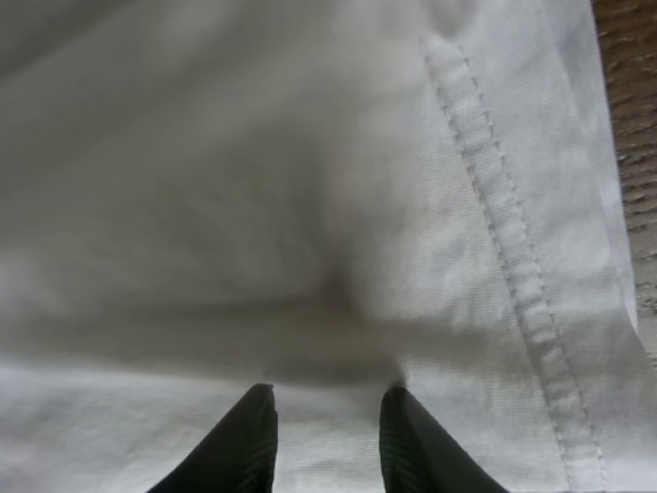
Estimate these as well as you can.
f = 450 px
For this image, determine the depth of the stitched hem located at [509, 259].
9.0 cm
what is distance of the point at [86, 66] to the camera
9.2 cm
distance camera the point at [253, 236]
9.7 cm
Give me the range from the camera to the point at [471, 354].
9.9 cm
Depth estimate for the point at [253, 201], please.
9.4 cm
